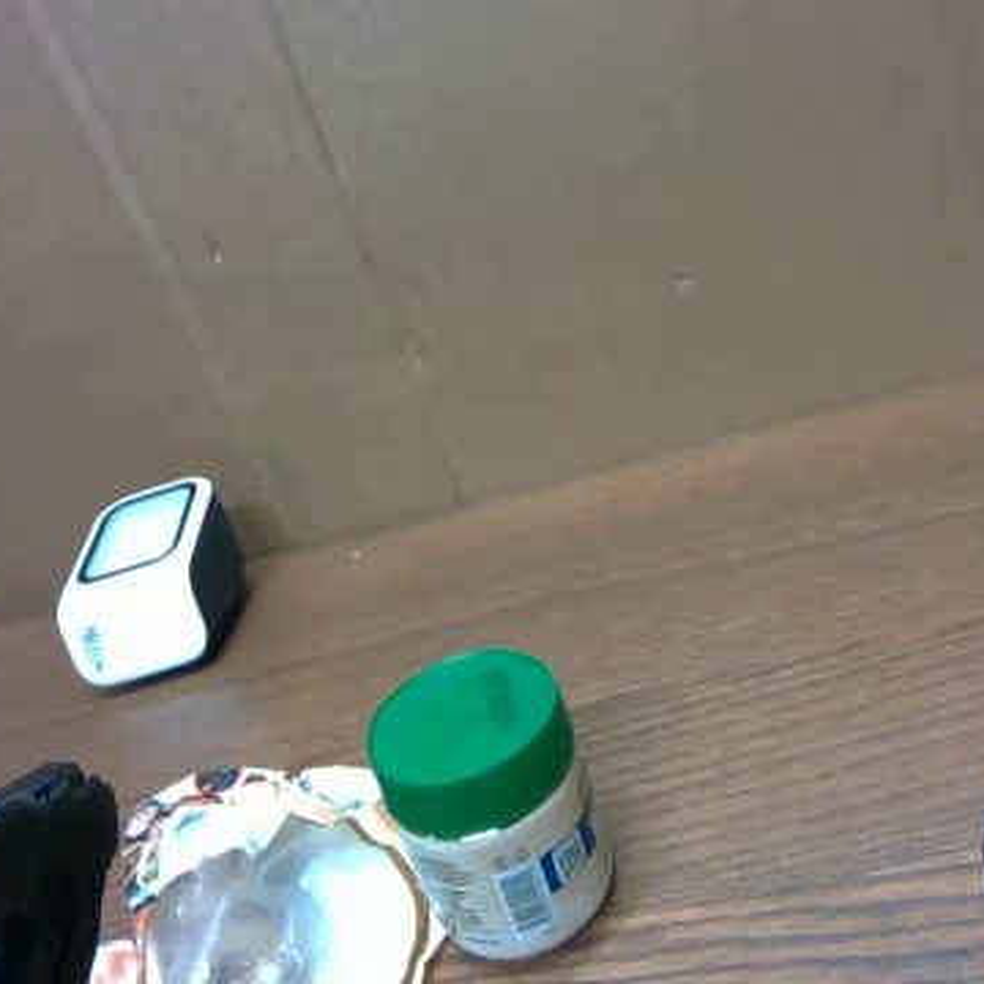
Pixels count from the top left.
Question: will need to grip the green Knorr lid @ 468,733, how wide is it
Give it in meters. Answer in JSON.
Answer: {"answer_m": 0.062}

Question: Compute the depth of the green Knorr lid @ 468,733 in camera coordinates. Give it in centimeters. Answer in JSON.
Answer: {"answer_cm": 28.2}

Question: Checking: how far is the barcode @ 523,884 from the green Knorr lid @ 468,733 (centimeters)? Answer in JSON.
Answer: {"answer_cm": 5.1}

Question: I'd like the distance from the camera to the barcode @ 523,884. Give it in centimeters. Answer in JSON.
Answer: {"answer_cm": 28.0}

